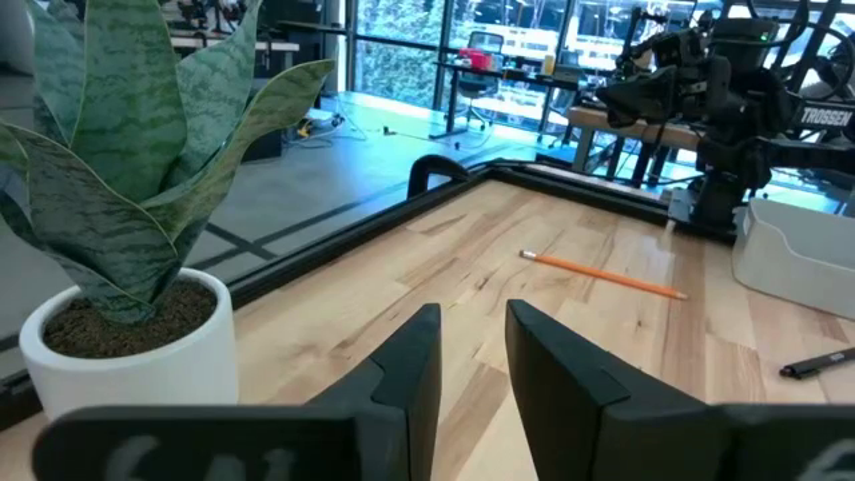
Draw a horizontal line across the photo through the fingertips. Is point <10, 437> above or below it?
below

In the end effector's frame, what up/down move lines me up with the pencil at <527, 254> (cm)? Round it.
down by 13cm

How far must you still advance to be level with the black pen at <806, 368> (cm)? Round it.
22cm

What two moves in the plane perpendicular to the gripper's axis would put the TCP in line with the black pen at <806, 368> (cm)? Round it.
right by 32cm and down by 17cm

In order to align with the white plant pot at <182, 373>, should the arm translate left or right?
left

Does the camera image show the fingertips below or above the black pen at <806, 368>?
above

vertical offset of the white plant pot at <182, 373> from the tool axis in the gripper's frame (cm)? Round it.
down by 8cm

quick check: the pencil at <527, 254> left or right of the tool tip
right

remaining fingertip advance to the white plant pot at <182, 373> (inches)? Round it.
3in

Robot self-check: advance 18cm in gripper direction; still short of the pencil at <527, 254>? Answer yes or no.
yes

